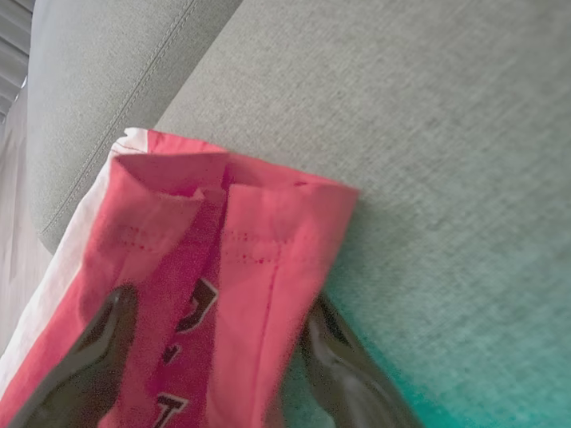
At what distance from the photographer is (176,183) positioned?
119 mm

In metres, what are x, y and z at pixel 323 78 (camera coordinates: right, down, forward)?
(0.012, -0.044, 0.139)

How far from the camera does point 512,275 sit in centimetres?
8.1

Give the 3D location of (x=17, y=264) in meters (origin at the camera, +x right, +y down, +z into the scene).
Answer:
(-1.166, 0.210, 1.532)

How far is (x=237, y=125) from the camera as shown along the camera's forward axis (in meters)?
0.162

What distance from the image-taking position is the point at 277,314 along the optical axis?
9.4 centimetres

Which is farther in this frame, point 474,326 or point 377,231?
point 377,231

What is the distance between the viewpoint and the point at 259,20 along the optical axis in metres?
0.198

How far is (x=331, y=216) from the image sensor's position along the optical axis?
0.334ft

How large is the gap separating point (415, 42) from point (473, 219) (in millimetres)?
57

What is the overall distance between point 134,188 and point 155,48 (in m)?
0.321

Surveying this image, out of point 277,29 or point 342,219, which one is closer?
point 342,219

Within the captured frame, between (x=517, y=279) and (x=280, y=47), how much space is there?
0.409 ft

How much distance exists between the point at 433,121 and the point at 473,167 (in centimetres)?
1.7

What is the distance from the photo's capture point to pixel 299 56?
155mm

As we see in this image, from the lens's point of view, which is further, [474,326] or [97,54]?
[97,54]

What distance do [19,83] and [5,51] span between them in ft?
0.803

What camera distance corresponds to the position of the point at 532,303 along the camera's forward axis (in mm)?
77

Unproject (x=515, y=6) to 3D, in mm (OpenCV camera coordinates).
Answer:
(52, -47, 106)

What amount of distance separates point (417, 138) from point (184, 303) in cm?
7.7

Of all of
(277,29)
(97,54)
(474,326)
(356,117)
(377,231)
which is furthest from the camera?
(97,54)

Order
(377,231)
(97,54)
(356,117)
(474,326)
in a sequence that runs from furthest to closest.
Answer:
(97,54)
(356,117)
(377,231)
(474,326)

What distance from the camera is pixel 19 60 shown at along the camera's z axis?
294.2 cm
